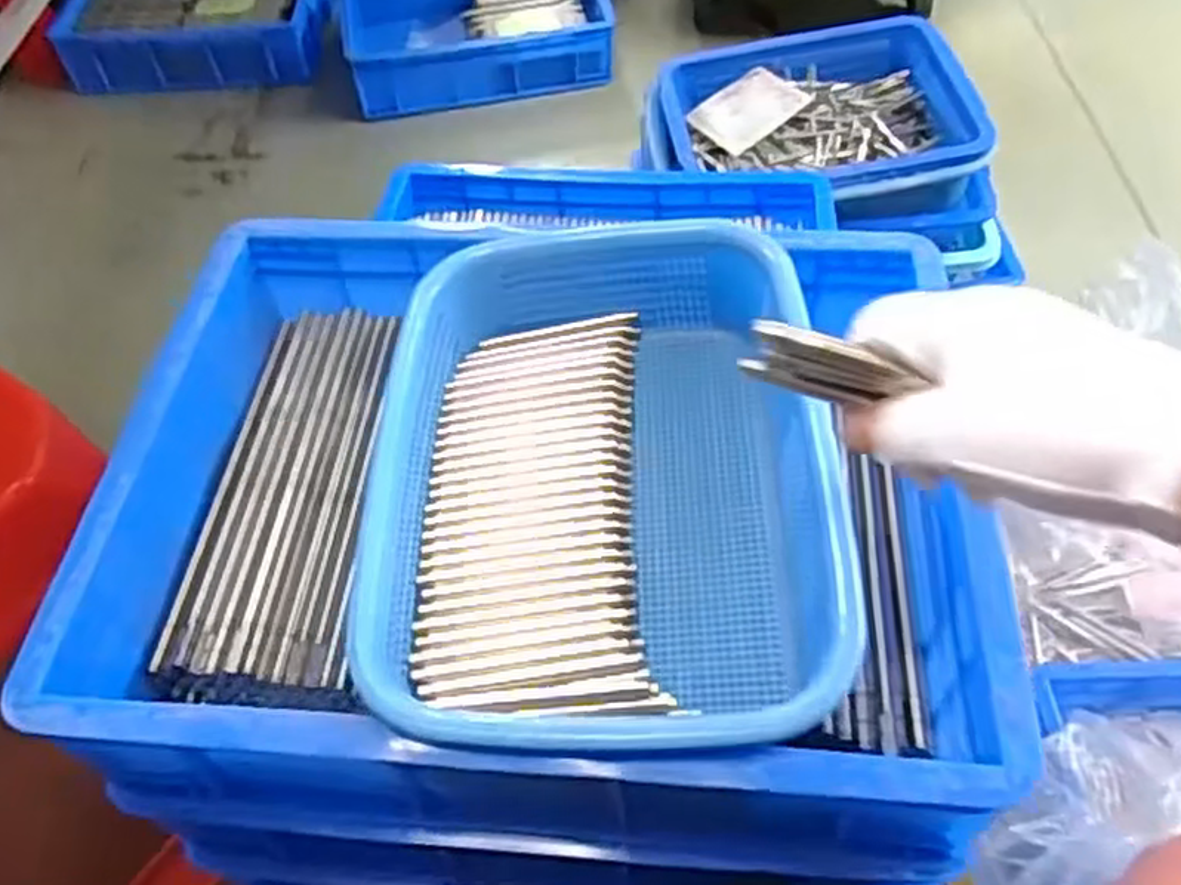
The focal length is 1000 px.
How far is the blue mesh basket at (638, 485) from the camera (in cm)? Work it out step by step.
Edge pixels: (605, 227), (605, 753)
Actual span ≈ 25.8 cm
Span in pixels = 753 - 227 = 526 px
Distance from the camera = focal length · actual span / span in pixels = 1000 · 25.8 / 526 = 49.0 cm
